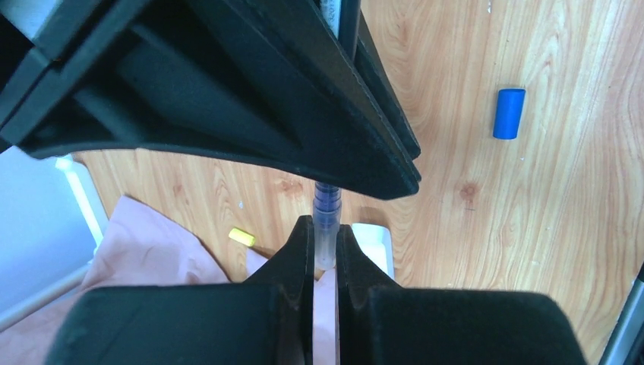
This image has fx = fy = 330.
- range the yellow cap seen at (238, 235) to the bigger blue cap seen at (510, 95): 316 mm
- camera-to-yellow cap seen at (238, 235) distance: 395 mm
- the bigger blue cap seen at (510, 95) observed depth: 206 mm
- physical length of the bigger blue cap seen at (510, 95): 32 mm
